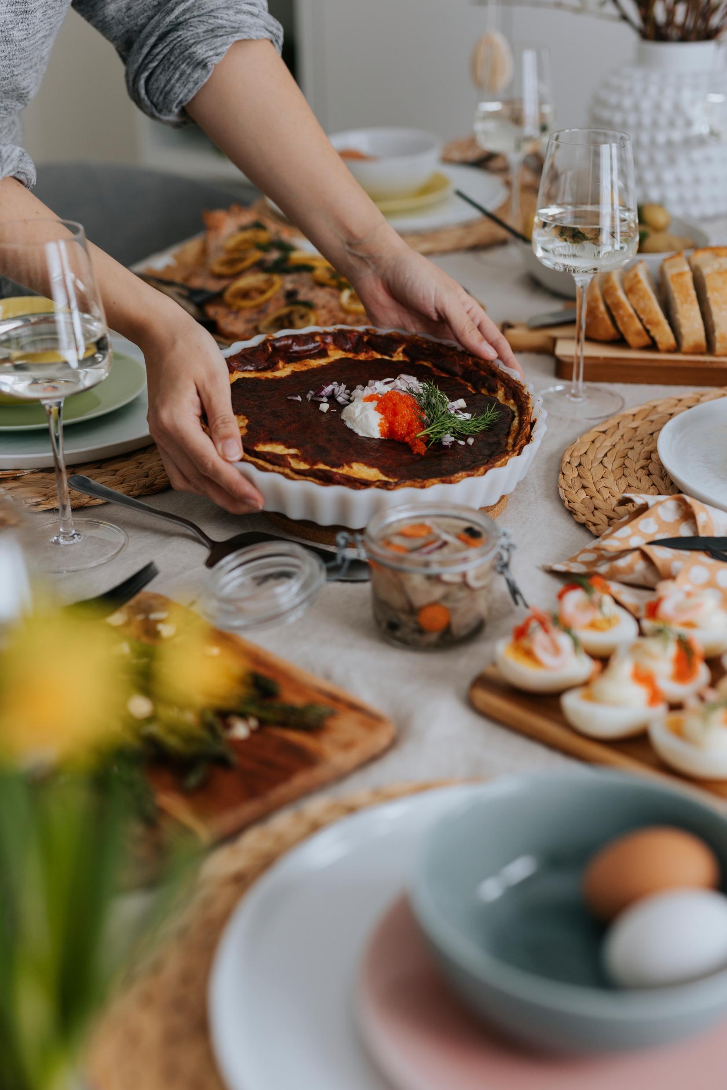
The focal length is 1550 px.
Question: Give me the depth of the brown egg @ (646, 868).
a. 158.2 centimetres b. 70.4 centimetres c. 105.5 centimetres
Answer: b.

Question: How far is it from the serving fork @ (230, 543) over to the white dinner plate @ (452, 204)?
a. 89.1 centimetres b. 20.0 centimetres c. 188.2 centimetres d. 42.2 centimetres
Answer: a.

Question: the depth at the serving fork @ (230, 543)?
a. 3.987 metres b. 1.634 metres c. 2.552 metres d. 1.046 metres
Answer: d.

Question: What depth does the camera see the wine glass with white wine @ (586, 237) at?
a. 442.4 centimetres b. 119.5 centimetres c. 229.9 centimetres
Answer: b.

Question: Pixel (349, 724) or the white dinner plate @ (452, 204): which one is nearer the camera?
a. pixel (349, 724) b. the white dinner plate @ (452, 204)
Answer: a.

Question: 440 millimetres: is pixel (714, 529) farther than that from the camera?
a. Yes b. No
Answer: a.

